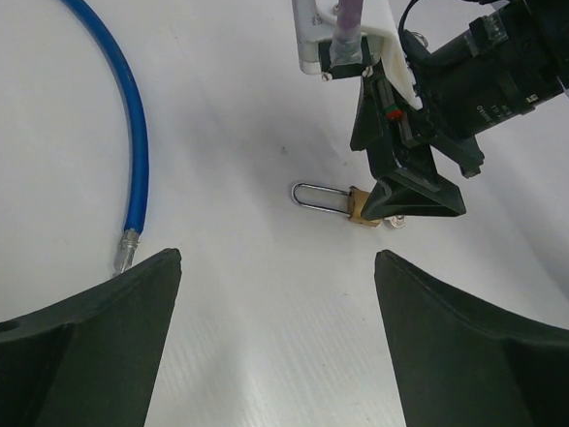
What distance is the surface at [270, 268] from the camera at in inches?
11.0 inches.
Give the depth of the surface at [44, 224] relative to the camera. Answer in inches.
9.3 inches.
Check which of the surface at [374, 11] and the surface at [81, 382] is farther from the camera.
The surface at [374, 11].
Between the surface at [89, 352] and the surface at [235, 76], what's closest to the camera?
The surface at [89, 352].
